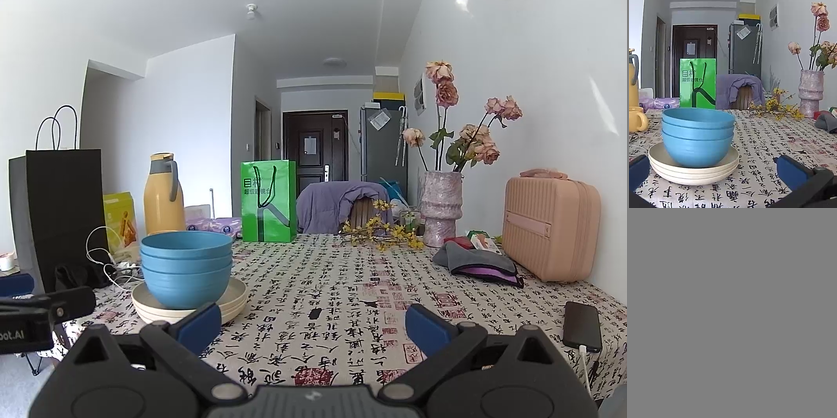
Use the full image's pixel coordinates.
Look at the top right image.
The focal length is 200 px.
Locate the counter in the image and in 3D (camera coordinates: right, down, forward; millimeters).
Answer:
[770, 157], at (95, 133, 489)

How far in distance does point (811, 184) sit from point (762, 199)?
0.865 ft

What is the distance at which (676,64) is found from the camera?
4871mm

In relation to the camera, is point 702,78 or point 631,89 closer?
point 631,89

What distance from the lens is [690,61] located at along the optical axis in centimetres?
87.3

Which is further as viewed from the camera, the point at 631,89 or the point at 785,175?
the point at 631,89

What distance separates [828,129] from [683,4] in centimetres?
466.3

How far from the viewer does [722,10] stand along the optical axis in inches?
184.89

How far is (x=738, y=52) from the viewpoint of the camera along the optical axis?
10.952 feet

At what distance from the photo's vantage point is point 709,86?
898mm

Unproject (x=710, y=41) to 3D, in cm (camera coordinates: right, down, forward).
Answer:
(-54.4, -160.3, 491.8)

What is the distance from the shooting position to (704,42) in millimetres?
4903

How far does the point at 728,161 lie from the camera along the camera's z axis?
42.2cm

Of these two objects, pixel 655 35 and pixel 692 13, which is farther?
pixel 692 13

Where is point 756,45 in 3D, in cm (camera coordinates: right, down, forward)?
(42.0, -98.8, 331.9)

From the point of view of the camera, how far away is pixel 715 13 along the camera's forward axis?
15.434ft

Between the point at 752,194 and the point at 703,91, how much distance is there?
0.637 meters

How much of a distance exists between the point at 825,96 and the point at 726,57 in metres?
3.761
